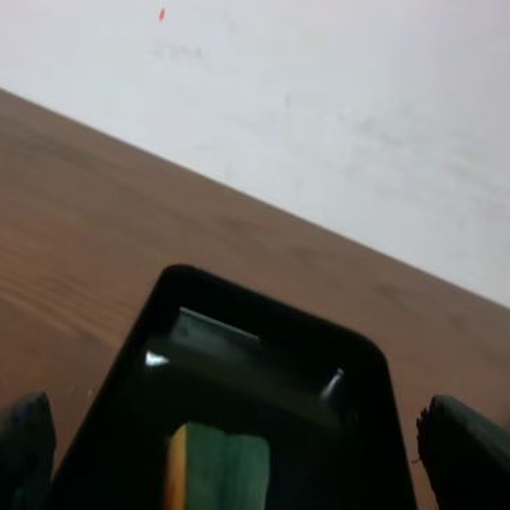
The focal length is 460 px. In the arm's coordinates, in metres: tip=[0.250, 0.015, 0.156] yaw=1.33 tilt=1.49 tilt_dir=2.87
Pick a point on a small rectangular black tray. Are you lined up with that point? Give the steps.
Small rectangular black tray: pixel (250, 333)
Where the gripper would land, going straight down: below the picture
Gap right in the picture ≈ 0.071 m
Gap up in the picture ≈ 0.222 m
Picture right, in the arm's axes = (cos(yaw), sin(yaw)) = (cos(1.33), sin(1.33)) = (0.238, 0.971)
Picture up, in the arm's axes = (-sin(yaw), cos(yaw)) = (-0.971, 0.238)
Move = gap right · picture right + gap up · picture up = 0.071 · (0.238, 0.971) + 0.222 · (-0.971, 0.238) = (-0.199, 0.122) m
Goal = tip + move = (0.250, 0.015) + (-0.199, 0.122) = (0.051, 0.137) m
Length of the move = √((-0.199)² + 0.122²) = 0.233 m
Lined up (within 0.02 m)? 0.233 ≥ 0.02, so no
